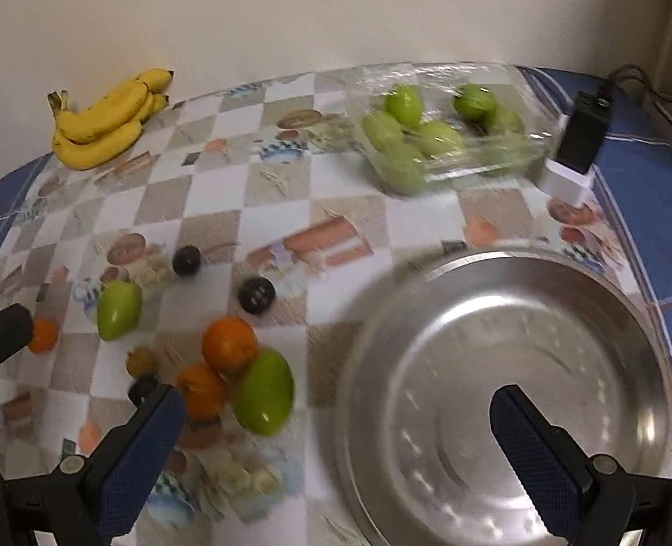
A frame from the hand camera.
1. Which object has the greater depth, pixel (525, 30) or pixel (317, 455)? Reply in plain English.
Farther: pixel (525, 30)
2. distance camera the steel bowl at (445, 409)
In inches, please. Reply in plain English.
The depth is 8.5 inches.
3. What's the range from the camera to the large green mango at (265, 392)? In inches, please. Reply in plain English.
I'd estimate 8.2 inches.
4. distance camera pixel (347, 348)
In inches, please. Reply in plain English.
It's roughly 9.8 inches from the lens.
5. For the log: distance between pixel (347, 348) and the large green mango at (265, 392)? In inches, please. Reply in plain English.
Around 2.7 inches, point to point.
